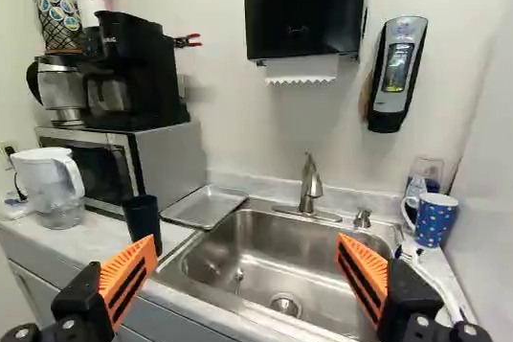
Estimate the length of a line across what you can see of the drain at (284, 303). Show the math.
Physical size ≈ 9.5 cm
Edge pixels: (271, 299), (301, 309)
Size in the image = √((301 - 271)² + (309 - 299)²) = 32 px
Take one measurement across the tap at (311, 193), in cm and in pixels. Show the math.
Physical size ≈ 17.9 cm
Edge pixels: (309, 212), (315, 163)
Size in the image = √((315 - 309)² + (212 - 163)²) = 49 px
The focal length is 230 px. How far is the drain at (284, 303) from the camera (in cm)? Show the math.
Distance from the camera = focal length · physical size / size in the image = 230 · 9.5 / 32 = 68.3 cm
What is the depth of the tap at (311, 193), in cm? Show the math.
Distance from the camera = focal length · physical size / size in the image = 230 · 17.9 / 49 = 84.0 cm
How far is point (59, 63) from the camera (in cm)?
76.5
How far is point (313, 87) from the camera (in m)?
0.771
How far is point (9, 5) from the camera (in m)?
0.792
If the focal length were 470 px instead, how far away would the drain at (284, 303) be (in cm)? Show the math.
Distance from the camera = focal length · physical size / size in the image = 470 · 9.5 / 32 = 139.5 cm
